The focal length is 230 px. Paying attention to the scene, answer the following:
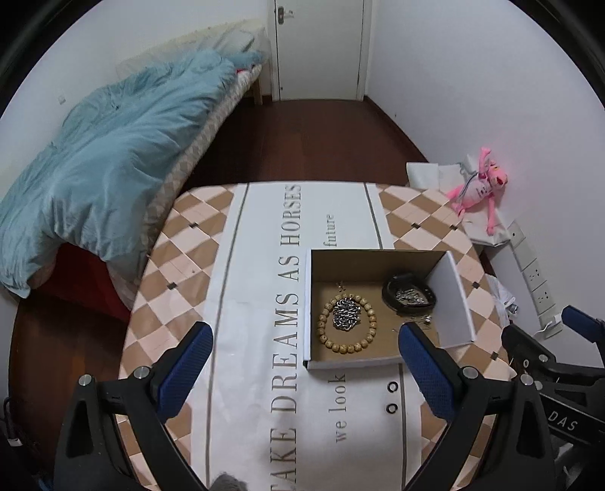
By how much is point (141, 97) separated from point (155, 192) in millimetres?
1137

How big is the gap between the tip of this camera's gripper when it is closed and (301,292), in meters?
0.170

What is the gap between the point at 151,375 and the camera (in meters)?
0.062

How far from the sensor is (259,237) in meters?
0.352

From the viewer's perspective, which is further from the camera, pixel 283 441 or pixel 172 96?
pixel 172 96

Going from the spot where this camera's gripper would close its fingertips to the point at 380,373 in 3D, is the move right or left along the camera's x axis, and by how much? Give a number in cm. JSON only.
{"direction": "right", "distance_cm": 9.0}

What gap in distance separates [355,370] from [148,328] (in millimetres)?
281

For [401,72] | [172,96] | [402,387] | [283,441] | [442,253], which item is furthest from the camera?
[401,72]

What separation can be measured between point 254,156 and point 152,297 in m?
1.216

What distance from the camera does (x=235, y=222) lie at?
372 millimetres

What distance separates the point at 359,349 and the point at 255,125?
180.7cm

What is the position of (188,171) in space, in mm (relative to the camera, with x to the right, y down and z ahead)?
(-317, -233, 546)

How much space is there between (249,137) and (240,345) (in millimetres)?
1565

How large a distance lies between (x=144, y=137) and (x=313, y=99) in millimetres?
2162

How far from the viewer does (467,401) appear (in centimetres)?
4.8

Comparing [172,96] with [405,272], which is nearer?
[405,272]

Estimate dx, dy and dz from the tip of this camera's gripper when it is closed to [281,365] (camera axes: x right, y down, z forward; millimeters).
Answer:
(-26, 90, 116)

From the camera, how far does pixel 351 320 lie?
0.271 meters

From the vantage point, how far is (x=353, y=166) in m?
1.242

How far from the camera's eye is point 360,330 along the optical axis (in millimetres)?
268

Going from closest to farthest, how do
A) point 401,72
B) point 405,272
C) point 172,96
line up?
point 405,272 < point 172,96 < point 401,72

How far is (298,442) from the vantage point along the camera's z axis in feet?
0.631

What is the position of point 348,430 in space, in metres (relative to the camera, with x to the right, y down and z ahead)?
(0.048, 0.191, 0.200)

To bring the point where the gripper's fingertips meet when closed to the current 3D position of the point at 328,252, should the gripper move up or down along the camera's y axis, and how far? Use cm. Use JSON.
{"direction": "up", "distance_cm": 4.0}

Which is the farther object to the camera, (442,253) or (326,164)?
(326,164)

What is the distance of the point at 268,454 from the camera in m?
0.183

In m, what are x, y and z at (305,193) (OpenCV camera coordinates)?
(0.002, -0.115, 0.411)
